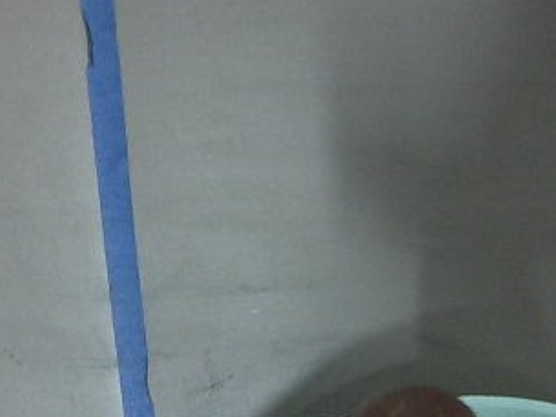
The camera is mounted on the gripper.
How far off is the point at (x=376, y=139) from whoever took this picture?
A) 5 in B) 10 in C) 3 in
B

How far off is the point at (x=527, y=376) from whoever took this picture?
A) 19 in B) 10 in
B

How far off is the point at (x=205, y=259) from whoever took this picture?
A) 6 in B) 10 in
B

How far off is the point at (x=70, y=57) from whoever took this picture?
A) 10 in B) 18 in
A

